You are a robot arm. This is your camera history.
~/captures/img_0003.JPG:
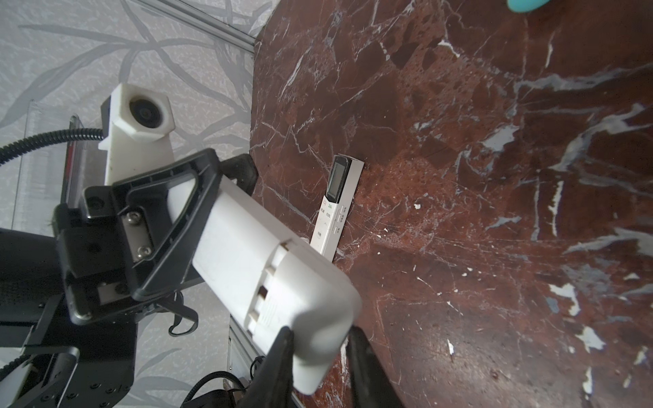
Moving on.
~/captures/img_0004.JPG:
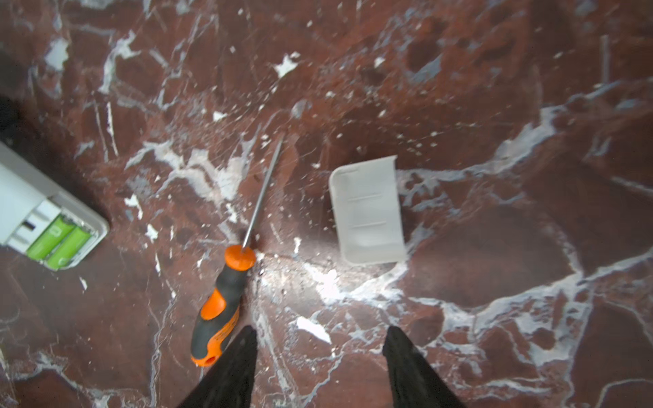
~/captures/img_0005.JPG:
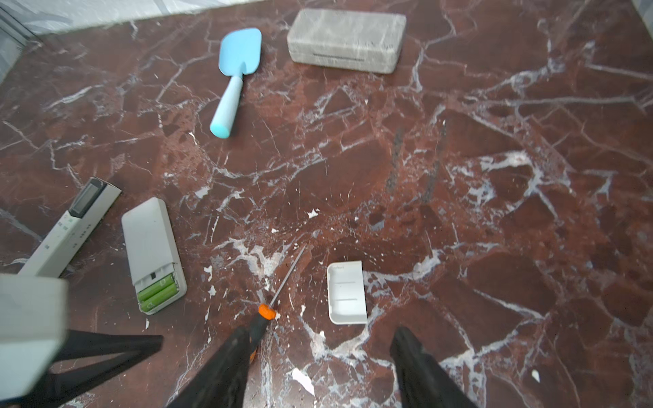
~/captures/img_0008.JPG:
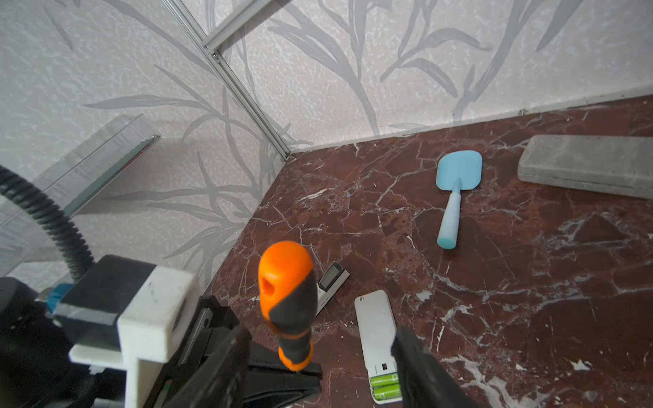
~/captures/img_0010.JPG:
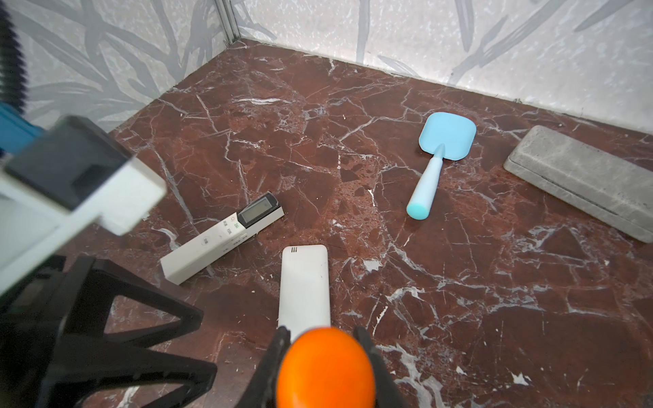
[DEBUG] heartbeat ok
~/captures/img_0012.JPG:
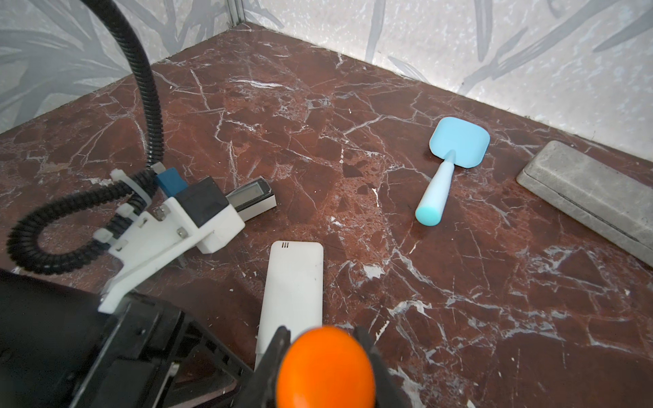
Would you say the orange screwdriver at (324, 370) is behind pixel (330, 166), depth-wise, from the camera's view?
no

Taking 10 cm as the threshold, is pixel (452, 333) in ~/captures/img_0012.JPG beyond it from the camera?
yes

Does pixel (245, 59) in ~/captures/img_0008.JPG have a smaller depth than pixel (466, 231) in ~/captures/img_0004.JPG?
no

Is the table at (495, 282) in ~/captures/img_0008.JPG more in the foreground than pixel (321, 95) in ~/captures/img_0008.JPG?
yes

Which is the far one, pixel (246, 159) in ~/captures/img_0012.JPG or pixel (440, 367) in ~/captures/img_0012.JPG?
pixel (246, 159) in ~/captures/img_0012.JPG

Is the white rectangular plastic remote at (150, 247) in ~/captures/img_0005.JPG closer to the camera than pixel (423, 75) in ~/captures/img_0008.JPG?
yes

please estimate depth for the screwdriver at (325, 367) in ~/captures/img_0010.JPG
roughly 6.1 cm

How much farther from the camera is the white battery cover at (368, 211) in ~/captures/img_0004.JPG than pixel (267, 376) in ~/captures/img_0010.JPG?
6.8 cm

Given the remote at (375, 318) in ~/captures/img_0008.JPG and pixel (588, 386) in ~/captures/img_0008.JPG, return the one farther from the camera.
the remote at (375, 318) in ~/captures/img_0008.JPG

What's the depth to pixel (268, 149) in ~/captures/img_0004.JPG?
roughly 14.2 cm

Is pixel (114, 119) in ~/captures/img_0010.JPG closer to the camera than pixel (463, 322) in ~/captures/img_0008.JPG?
no

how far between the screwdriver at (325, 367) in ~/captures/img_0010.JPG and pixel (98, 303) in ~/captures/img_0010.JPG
roughly 16.6 cm

